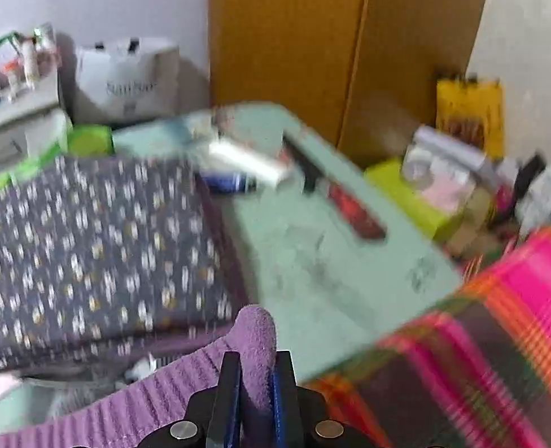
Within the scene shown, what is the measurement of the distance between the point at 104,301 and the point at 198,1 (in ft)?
4.512

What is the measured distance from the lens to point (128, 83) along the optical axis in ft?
3.347

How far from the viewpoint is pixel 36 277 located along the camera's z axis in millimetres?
243

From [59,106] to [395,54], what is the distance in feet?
2.818

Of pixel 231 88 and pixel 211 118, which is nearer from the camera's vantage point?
pixel 211 118

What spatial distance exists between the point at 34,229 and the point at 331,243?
12.19 inches

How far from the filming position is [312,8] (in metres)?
0.724

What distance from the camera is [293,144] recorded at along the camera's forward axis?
0.537 m

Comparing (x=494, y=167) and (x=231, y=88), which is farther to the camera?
(x=231, y=88)

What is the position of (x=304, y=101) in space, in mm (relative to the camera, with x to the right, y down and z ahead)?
(80, -332, 905)

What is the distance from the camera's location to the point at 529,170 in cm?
85.7

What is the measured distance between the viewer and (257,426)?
0.302 ft

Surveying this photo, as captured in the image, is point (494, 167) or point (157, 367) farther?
point (494, 167)

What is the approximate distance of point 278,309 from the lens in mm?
318

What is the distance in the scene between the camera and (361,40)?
709mm

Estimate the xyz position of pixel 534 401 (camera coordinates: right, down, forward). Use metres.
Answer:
(0.151, 0.094, 0.138)

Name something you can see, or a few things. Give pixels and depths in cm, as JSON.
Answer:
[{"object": "red-handled knife", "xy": [346, 204], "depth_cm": 42.0}, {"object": "ribbed waistband", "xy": [48, 442], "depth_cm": 13.0}, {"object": "dark floral cloth", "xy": [98, 261], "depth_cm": 25.5}, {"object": "mint-green table", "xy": [336, 267], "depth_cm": 36.2}]

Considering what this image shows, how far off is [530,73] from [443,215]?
578 millimetres
